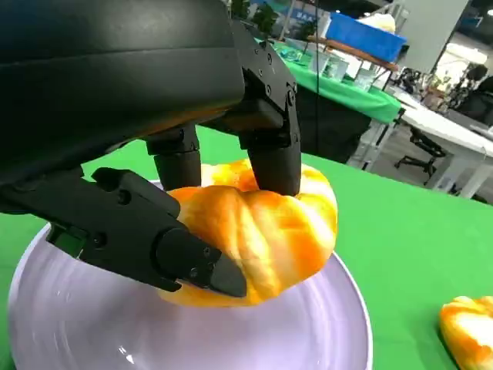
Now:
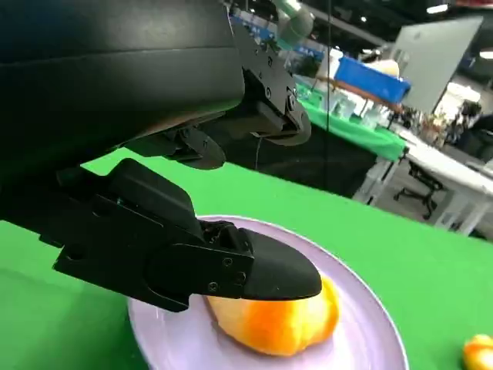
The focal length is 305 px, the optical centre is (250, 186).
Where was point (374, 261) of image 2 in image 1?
[354, 224]
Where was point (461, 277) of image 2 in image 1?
[450, 238]
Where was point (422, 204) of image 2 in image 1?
[423, 172]
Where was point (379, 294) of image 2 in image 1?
[354, 257]
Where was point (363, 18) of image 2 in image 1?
out of view
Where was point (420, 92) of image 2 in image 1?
[418, 51]
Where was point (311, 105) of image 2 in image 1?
[301, 67]
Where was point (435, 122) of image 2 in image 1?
[439, 88]
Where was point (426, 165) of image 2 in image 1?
[424, 128]
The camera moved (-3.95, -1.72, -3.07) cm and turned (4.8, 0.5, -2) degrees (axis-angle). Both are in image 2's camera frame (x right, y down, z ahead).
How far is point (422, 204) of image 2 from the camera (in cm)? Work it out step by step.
Match in image 1: (423, 172)
Lens distortion: small
Corrected for the turn = (423, 172) rotated by (-4.8, -0.5, 2) degrees = (420, 204)
Shift in x = 420 − 422 = -2 px, too small to triangulate
Estimated depth ≈ 340.2 cm
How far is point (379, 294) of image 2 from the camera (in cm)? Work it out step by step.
Match in image 1: (354, 257)
Lens distortion: small
Corrected for the turn = (354, 257) rotated by (-4.8, -0.5, 2) degrees = (350, 288)
Shift in x = 350 − 379 = -29 px
Pixels from centre = 350 − 250 = 100 px
Depth = (focal length × move right − pixels from centre × move ahead) / shift = (305 × (-3.95) − 100 × (-3.07)) / (-29) = (-1204.75 − (-307)) / (-29) = -897.75 / (-29) = 31.0 cm
